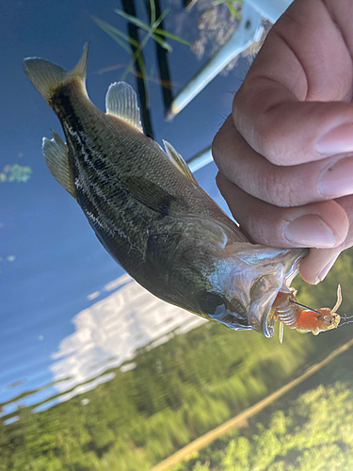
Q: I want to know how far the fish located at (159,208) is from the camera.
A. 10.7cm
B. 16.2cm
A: B.
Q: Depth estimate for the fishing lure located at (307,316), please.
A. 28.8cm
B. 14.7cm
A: B.
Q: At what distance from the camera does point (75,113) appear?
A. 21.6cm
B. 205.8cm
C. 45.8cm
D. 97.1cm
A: A.
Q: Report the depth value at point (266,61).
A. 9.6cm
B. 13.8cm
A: B.
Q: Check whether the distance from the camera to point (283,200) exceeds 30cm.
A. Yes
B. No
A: B.
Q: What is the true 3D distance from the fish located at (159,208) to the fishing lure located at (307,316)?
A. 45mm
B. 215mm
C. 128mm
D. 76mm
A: D.
